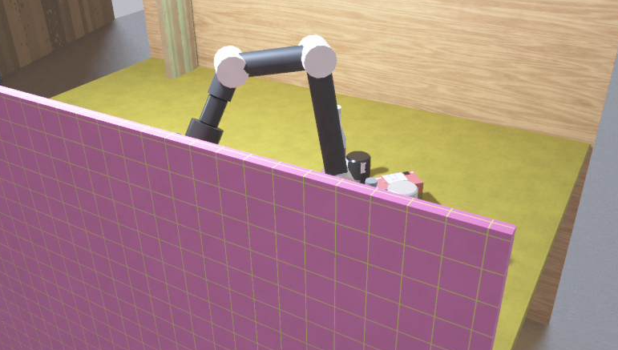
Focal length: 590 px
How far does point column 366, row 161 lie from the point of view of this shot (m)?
The distance between the lens and point column 366, row 161 is 1.55 m.

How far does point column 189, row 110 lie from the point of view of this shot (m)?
The distance between the lens and point column 189, row 110 is 2.16 m.

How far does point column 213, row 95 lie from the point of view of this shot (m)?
The distance between the lens and point column 213, row 95 is 1.24 m.

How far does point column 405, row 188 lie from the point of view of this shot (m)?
The distance between the lens and point column 405, row 188 is 1.44 m.

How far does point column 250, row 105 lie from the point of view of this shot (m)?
The distance between the lens and point column 250, row 105 is 2.19 m.

